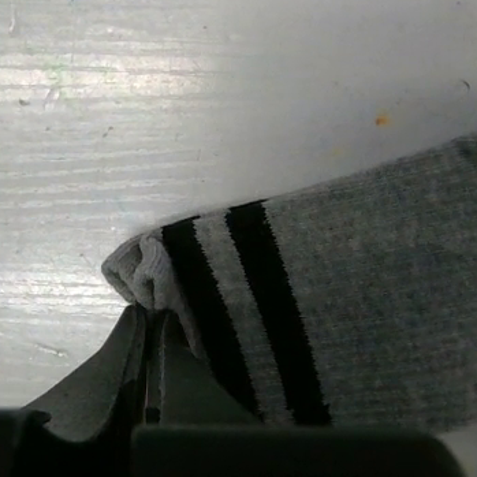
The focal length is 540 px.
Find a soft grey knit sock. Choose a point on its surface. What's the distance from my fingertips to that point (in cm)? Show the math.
Where the fingertips would meet: pixel (155, 320), depth ≈ 14.9 cm
Soft grey knit sock: pixel (429, 290), depth ≈ 14.3 cm
Forward = object depth − fingertip depth = 14.3 − 14.9 = -0.6 cm
Right of the fingertips ≈ 7.4 cm
Down from the fingertips ≈ -0.9 cm
Total distance = √(forward² + right² + down²) = √((-0.6)² + 7.4² + (-0.9)²) = 7.5 cm
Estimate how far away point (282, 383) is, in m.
0.154
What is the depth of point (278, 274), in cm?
15.0
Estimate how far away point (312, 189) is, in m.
0.147
